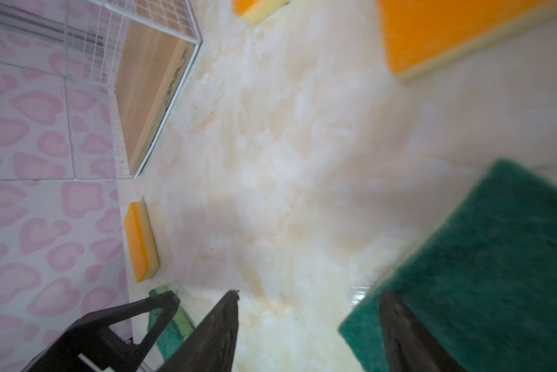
Q1. For a time-of-flight sensor at the lens, would the orange sponge at (140, 241) or the green sponge at (508, 283) return its echo earlier? Choose the green sponge at (508, 283) or the orange sponge at (140, 241).
A. the green sponge B. the orange sponge
A1. A. the green sponge

Q2. From the camera's view, which of left or right makes the statement 'the orange sponge at (140, 241) lies to the ___ of the green sponge at (508, 283)' true?
A. left B. right
A2. A. left

Q3. For someone standing behind the camera and facing the same way, is the orange sponge at (140, 241) to their left or right of the green sponge at (508, 283)?
A. right B. left
A3. B. left

